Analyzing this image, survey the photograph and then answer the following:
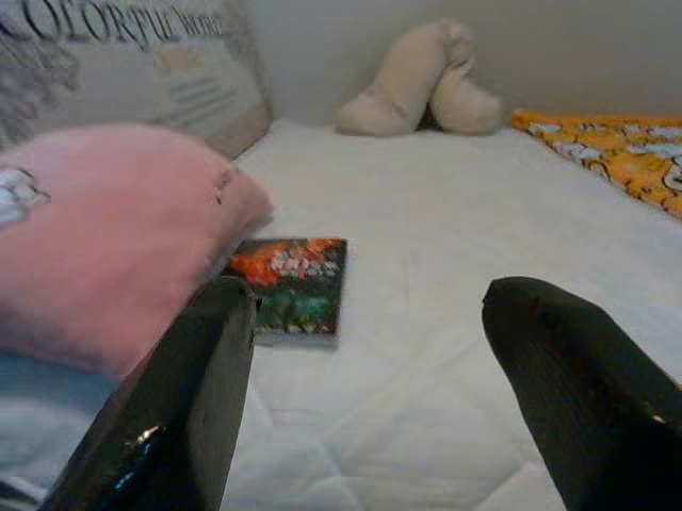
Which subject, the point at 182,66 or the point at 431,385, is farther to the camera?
the point at 182,66

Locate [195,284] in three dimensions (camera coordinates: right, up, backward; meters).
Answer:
(-0.137, -0.030, -0.409)

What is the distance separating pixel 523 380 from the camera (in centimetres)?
8.7

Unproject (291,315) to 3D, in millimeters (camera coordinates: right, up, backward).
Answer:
(-49, -62, -427)

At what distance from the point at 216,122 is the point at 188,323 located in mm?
927

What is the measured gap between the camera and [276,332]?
16.00 inches

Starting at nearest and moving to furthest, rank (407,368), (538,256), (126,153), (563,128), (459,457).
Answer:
1. (459,457)
2. (407,368)
3. (126,153)
4. (538,256)
5. (563,128)

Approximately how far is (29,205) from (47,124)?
9.72 inches

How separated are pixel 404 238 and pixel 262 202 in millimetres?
209

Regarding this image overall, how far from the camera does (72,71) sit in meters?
0.58

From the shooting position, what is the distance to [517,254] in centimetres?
56.4

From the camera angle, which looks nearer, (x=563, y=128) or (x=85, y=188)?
(x=85, y=188)

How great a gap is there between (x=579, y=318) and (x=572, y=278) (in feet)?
1.61

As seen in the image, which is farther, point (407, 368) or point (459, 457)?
point (407, 368)

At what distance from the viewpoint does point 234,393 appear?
0.08 metres

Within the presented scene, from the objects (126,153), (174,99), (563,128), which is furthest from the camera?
(563,128)

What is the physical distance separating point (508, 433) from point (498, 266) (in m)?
0.24

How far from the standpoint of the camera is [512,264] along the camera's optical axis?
1.775 ft

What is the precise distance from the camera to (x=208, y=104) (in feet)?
2.97

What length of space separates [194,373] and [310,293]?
15.78 inches

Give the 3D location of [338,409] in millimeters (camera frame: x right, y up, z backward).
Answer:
(-2, -127, -351)

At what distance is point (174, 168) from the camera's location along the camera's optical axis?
1.554 feet

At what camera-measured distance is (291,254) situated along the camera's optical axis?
0.54 meters
